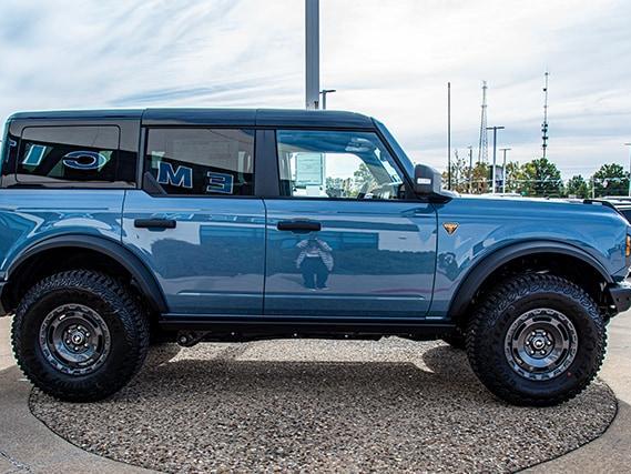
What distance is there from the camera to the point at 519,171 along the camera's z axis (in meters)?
69.5

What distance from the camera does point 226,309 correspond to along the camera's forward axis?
4310mm

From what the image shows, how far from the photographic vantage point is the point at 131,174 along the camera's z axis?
4273 mm

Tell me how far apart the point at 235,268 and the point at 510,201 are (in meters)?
2.00

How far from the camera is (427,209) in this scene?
4243mm

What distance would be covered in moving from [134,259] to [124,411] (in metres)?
1.04

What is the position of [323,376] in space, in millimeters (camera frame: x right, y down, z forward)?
(63, 1141, 4937)

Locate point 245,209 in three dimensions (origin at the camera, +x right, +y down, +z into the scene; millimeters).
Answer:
(-485, -193, 4181)

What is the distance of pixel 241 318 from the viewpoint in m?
4.32

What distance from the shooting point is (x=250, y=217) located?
13.7ft

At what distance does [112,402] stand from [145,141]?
73.7 inches

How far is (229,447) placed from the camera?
3457mm

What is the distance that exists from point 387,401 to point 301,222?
1423mm

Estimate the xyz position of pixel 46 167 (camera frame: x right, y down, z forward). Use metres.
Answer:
(-1.94, -0.50, 4.31)

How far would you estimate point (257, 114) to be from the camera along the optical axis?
14.3 ft

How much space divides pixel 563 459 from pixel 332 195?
2.17 meters

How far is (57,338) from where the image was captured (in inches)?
168

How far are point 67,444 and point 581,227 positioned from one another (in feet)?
12.0
